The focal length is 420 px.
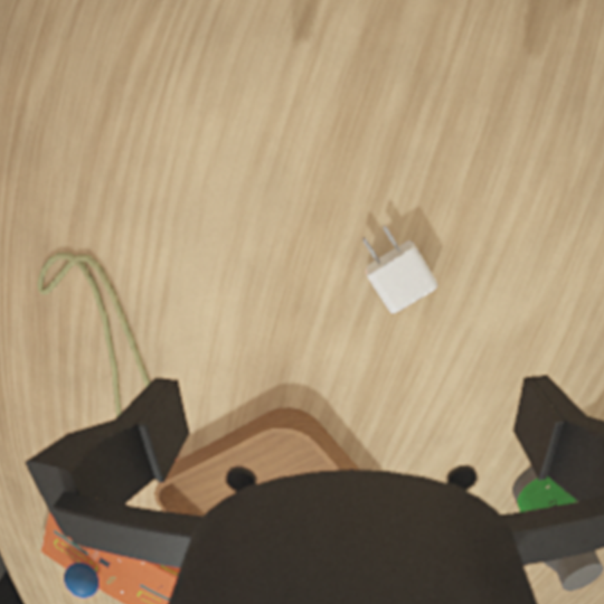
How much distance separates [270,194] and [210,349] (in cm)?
10.6

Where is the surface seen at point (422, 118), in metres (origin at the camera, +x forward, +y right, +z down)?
(0.206, 0.064, -0.100)

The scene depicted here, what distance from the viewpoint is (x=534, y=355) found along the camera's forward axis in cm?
24.1

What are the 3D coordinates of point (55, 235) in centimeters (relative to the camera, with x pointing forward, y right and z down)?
(25.6, -17.3, -4.5)

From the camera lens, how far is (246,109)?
0.710 feet

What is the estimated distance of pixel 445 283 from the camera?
23.4cm

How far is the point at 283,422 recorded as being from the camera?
0.846ft

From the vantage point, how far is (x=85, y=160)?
0.776 ft

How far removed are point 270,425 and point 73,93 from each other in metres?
0.25

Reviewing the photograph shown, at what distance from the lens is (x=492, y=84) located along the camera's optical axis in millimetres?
194

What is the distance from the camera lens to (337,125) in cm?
21.4

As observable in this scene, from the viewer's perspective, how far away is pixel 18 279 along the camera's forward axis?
0.891 ft
